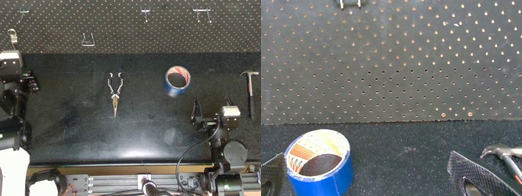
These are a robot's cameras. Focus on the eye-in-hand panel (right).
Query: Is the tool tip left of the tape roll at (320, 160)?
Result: no
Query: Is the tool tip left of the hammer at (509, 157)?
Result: yes
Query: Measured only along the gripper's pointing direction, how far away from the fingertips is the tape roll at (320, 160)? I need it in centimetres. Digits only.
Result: 13.6
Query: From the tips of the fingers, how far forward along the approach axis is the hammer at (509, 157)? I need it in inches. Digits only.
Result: 4.7
